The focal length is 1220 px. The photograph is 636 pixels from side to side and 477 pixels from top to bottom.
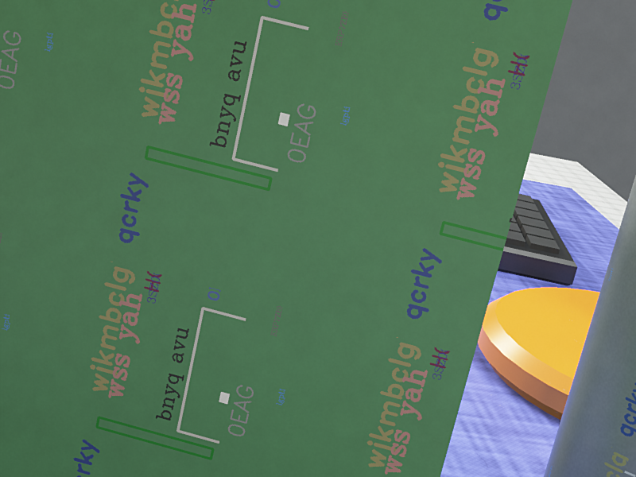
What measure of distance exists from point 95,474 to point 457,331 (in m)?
0.076

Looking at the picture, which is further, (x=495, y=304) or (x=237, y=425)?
(x=495, y=304)

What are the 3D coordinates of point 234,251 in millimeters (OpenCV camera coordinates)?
(-15, 2, 216)

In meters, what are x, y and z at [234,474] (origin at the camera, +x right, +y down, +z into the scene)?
(-0.016, 0.044, 0.228)

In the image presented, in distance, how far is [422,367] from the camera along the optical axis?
21.7cm

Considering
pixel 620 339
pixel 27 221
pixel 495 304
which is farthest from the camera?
pixel 495 304

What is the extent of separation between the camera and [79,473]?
0.233m

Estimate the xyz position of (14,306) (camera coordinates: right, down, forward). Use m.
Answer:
(-0.056, 0.013, 0.226)

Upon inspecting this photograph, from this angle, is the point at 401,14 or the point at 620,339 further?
the point at 620,339

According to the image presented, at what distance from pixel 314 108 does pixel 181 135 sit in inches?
0.95

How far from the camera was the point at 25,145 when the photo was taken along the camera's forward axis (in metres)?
0.218

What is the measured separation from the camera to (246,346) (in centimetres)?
22.1

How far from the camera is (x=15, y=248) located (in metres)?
0.223

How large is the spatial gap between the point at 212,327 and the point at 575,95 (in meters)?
3.214

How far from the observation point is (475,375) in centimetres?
50.2

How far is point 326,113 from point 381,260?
27 mm

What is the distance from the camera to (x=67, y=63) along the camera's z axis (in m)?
0.212

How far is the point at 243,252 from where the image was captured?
21.6 centimetres

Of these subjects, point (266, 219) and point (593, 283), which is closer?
point (266, 219)

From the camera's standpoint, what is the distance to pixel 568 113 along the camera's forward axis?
10.964 feet

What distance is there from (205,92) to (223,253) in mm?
29

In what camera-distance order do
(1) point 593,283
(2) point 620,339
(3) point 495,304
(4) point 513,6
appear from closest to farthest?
(4) point 513,6, (2) point 620,339, (3) point 495,304, (1) point 593,283

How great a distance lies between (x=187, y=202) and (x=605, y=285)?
0.157 m
